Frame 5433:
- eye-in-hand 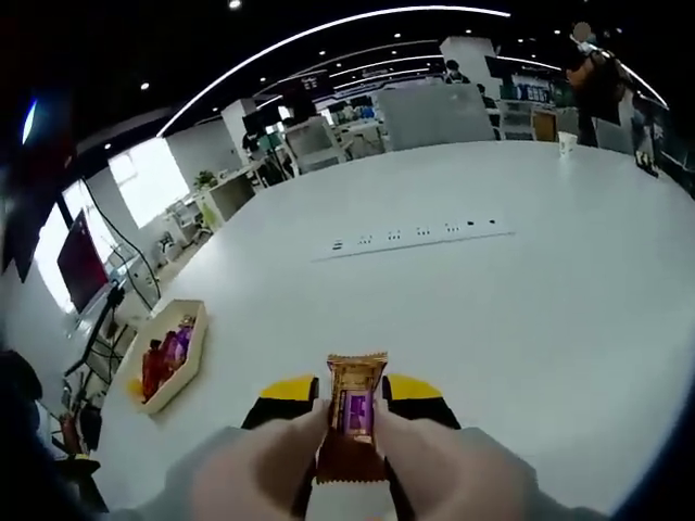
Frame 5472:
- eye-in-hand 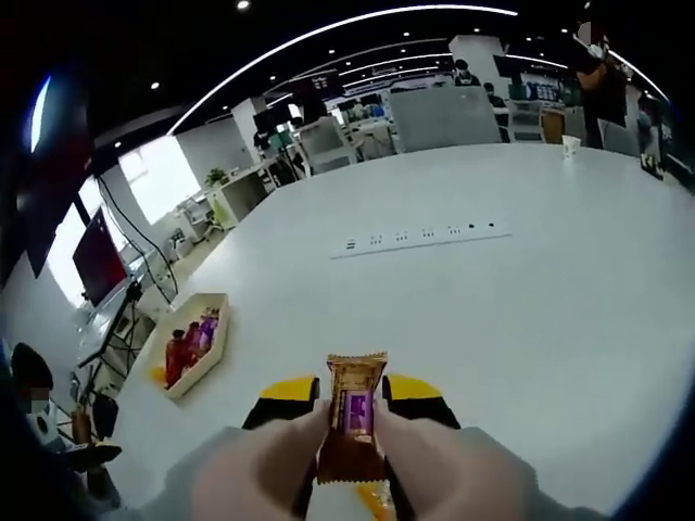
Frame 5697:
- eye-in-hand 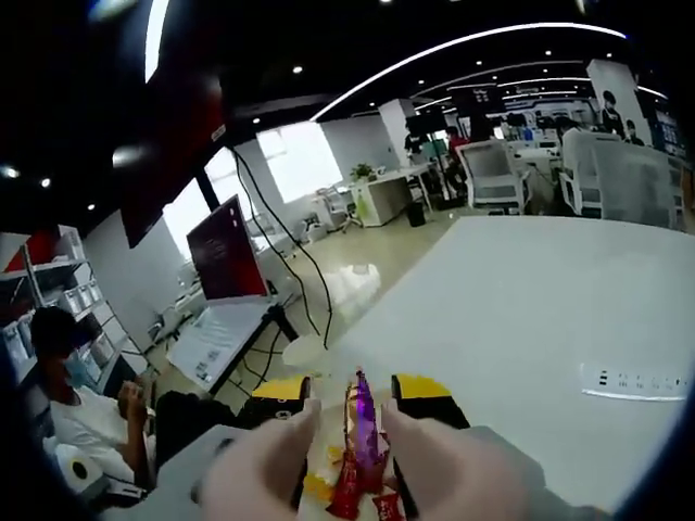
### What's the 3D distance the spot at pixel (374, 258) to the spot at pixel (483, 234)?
about 213.4 cm

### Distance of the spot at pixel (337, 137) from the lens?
about 493.5 cm

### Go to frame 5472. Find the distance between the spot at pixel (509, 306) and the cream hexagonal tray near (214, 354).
about 35.7 cm

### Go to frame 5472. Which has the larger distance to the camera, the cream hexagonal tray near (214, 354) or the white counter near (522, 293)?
the cream hexagonal tray

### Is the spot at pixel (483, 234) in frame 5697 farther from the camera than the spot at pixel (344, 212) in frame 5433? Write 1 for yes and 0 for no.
1

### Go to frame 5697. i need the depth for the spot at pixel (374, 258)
about 275.2 cm

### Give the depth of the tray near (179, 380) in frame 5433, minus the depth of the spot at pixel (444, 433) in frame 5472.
14.2 cm

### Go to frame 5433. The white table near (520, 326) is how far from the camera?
about 15.7 cm

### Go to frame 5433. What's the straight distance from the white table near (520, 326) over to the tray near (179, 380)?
about 36.4 cm

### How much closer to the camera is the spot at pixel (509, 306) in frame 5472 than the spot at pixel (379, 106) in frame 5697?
478.7 cm

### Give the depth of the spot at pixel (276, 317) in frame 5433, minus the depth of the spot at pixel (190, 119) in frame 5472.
-330.6 cm

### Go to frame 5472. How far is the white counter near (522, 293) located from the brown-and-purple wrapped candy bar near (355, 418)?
about 22.3 cm

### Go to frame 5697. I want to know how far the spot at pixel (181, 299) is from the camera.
about 148.5 cm

